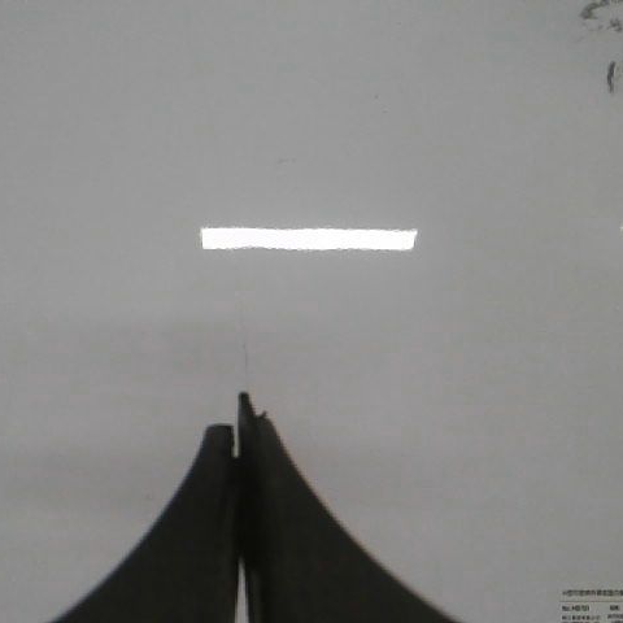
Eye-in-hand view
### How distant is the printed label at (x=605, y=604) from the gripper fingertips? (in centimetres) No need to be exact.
26 cm.

